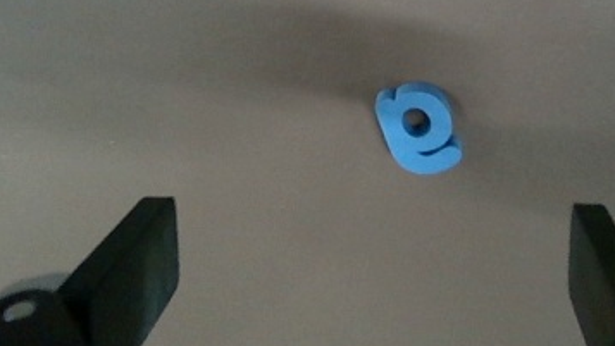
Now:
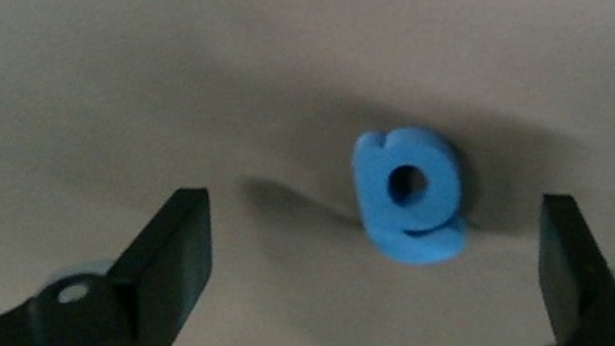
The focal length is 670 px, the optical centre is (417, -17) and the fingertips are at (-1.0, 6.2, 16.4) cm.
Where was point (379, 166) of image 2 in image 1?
[394, 111]
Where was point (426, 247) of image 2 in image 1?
[435, 161]
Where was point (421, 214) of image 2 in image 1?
[428, 140]
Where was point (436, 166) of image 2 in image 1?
[433, 106]
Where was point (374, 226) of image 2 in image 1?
[396, 151]
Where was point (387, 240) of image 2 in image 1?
[406, 159]
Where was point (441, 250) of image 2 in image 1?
[447, 161]
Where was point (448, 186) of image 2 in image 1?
[444, 118]
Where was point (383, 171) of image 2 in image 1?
[397, 114]
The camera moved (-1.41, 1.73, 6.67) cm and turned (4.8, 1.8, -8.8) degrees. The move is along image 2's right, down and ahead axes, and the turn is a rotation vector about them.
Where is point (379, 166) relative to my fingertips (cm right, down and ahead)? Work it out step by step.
Match in image 1: (394, 111)
Lens distortion: small
With the camera's turn undone = (394, 111) rotated by (-4.8, -1.8, 8.8) degrees = (348, 164)
Parallax in x = 348 − 379 = -31 px
Pixels from centre = 348 − 417 = -69 px
Depth = (focal length × move right − pixels from centre × move ahead) ÷ parallax = (670 × (-1.41) − (-69) × 6.67) ÷ (-31) = (-944.7 − (-460.23)) ÷ (-31) = -484.47 ÷ (-31) = 15.6 cm
Right of the camera = (x − centre x) × depth ÷ focal length = (379 − 417) × 15.6 ÷ 670 = -0.9 cm
Down from the camera = (y − centre y) × depth ÷ focal length = (166 − (-17)) × 15.6 ÷ 670 = 4.3 cm
Offset = (right, down, depth) − fingertips = (-0.9, 4.3, 15.6) − (-1.0, 6.2, 16.4) = (0.1, -1.9, -0.8) cm
Between the fingers? no
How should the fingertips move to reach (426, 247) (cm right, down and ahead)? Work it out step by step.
Match in image 1: (435, 161)
Lens distortion: small
With the camera's turn undone = (435, 161) rotated by (-4.8, -1.8, 8.8) degrees = (382, 222)
Parallax in x = 382 − 426 = -44 px
Pixels from centre = 382 − 417 = -35 px
Depth = (focal length × move right − pixels from centre × move ahead) ÷ parallax = (670 × (-1.41) − (-35) × 6.67) ÷ (-44) = (-944.7 − (-233.45)) ÷ (-44) = -711.25 ÷ (-44) = 16.2 cm
Right of the camera = (x − centre x) × depth ÷ focal length = (426 − 417) × 16.2 ÷ 670 = 0.2 cm
Down from the camera = (y − centre y) × depth ÷ focal length = (247 − (-17)) × 16.2 ÷ 670 = 6.4 cm
Offset = (right, down, depth) − fingertips = (0.2, 6.4, 16.2) − (-1.0, 6.2, 16.4) = (1.2, 0.2, -0.2) cm
Between the fingers? yes
